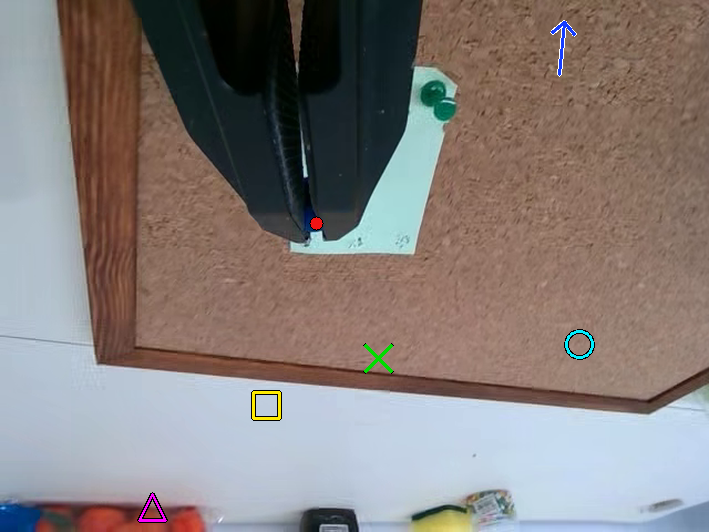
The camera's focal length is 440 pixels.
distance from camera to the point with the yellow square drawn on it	302 mm
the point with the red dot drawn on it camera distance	92 mm
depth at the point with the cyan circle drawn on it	249 mm
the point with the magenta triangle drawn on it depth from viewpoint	459 mm
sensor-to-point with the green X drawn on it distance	240 mm
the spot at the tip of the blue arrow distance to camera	116 mm
